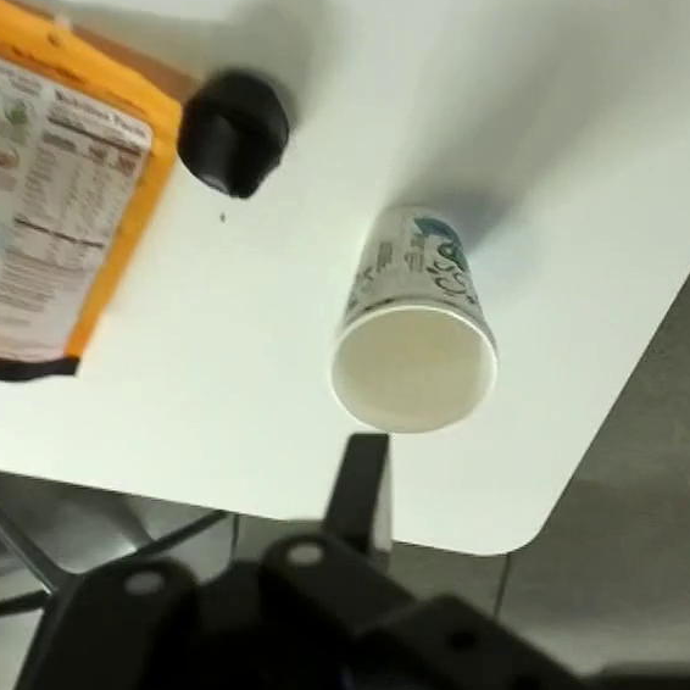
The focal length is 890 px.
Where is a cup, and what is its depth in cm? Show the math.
Pixel: (416, 361)
Edge pixels: (347, 302), (496, 348)
Span in the image = sqrt((496 - 347)^2 + (348 - 302)^2) = 156 px
True span: about 7.9 cm
Depth = focal length * true span / span in the image = 890 * 7.9 / 156 = 45.1 cm
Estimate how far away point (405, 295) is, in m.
0.437
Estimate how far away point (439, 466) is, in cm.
66.9
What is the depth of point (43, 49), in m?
0.461
